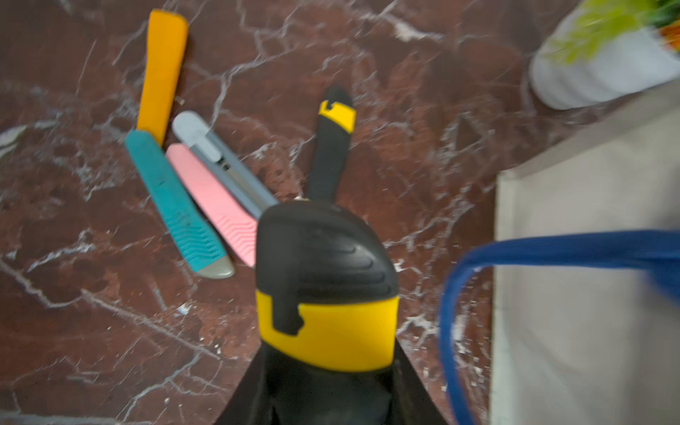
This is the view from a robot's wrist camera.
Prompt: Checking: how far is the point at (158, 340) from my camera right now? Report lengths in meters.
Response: 0.229 meters.

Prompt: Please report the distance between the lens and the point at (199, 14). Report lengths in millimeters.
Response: 266 millimeters.

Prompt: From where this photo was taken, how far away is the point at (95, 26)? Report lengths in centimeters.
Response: 24.7 centimeters.

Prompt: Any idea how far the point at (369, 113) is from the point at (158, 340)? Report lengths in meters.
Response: 0.316 meters.

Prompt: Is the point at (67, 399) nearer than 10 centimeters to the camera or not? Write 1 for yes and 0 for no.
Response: 0

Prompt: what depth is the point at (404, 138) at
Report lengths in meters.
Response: 0.292 meters.

